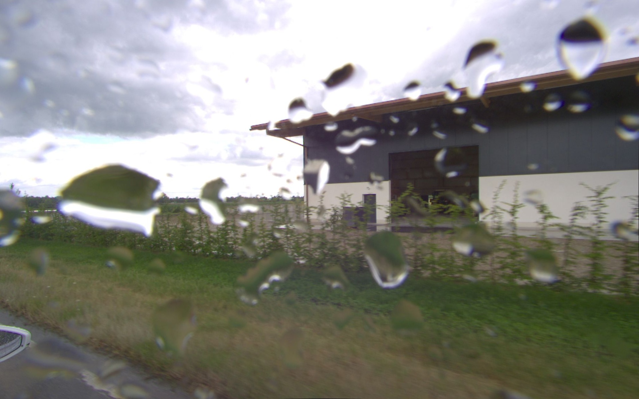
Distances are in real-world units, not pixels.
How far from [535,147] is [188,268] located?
19.9m

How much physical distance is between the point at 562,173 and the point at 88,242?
24.6m

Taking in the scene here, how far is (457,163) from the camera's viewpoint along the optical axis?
41.9 metres

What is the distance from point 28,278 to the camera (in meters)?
6.21

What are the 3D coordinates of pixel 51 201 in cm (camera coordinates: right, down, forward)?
(-1414, -22, 1723)

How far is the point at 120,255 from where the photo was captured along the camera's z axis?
37.6 feet

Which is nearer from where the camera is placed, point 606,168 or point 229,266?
point 229,266

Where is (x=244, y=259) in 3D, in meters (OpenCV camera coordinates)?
(-2.17, 1.51, 9.47)

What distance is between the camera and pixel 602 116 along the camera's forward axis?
17.7m

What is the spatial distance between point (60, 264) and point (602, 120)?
25.1 m

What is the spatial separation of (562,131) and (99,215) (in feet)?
78.8

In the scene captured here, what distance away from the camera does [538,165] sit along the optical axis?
19.2m

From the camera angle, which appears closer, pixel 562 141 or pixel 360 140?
pixel 562 141

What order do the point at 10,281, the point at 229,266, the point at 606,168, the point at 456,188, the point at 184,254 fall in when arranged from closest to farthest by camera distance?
1. the point at 10,281
2. the point at 229,266
3. the point at 184,254
4. the point at 606,168
5. the point at 456,188

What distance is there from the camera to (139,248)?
470 inches

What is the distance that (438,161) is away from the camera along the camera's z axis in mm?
42920

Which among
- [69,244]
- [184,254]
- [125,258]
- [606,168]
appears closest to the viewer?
[184,254]

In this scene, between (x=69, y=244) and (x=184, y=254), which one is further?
(x=69, y=244)

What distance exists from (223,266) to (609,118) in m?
21.0

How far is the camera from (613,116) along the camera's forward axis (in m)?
17.4

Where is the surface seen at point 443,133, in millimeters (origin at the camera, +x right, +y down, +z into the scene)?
(8296, -4679, 21955)

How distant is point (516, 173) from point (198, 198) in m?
18.5

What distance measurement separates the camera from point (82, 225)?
1485cm
